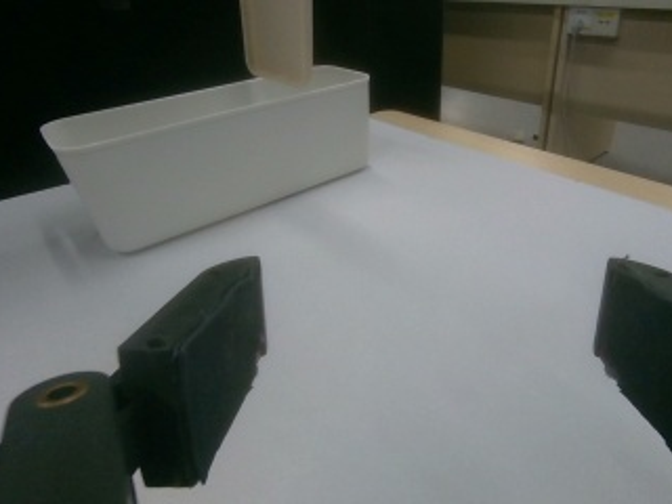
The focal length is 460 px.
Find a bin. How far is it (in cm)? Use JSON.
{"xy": [206, 148], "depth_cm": 36.8}
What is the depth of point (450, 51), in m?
1.96
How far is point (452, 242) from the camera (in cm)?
36.4
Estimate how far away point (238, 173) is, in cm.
39.5
